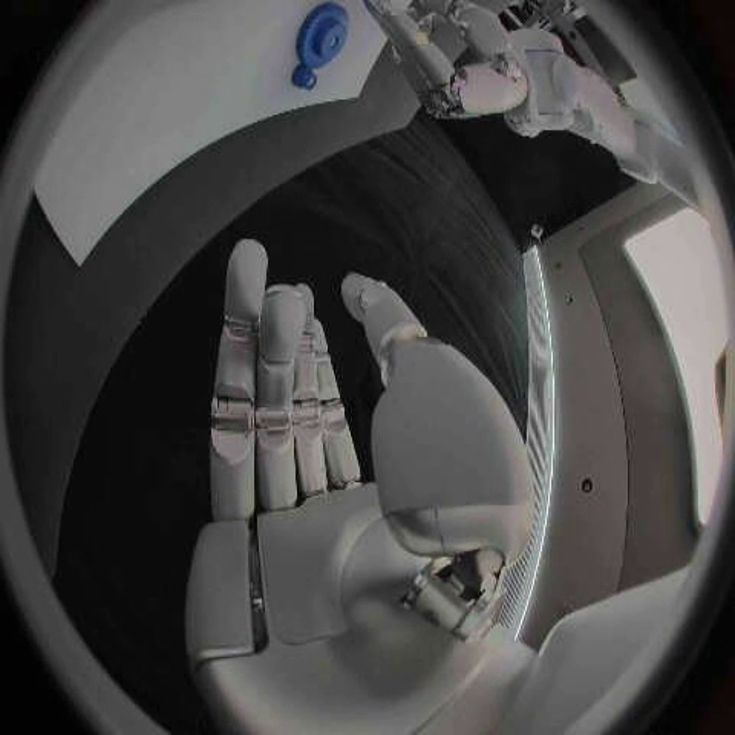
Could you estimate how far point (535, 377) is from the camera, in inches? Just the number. 61.8
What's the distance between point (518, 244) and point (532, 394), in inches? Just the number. 79.9
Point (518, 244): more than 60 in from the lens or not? yes
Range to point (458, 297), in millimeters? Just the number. 1089
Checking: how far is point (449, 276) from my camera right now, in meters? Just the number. 1.079
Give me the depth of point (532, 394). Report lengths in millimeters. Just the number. 1490
